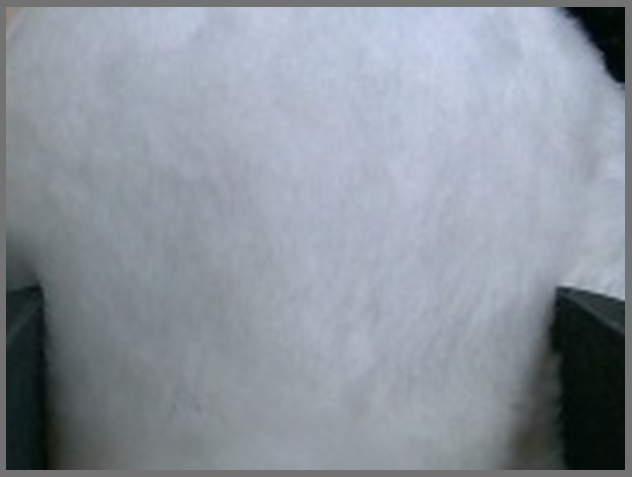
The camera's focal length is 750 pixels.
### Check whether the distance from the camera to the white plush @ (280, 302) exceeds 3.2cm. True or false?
True

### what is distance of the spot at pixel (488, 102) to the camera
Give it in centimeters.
9.1cm

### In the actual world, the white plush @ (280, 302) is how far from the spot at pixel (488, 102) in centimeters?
3.4cm

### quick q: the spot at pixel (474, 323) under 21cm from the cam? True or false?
True

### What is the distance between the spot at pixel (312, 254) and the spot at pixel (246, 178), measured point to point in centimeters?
1.1cm

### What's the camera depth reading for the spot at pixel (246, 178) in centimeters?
8.1cm

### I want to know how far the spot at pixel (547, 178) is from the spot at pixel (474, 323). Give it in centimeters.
2.0cm

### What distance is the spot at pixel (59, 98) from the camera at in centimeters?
8.3cm

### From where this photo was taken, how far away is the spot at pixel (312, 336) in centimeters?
8.1cm

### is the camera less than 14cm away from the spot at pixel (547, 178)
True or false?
True

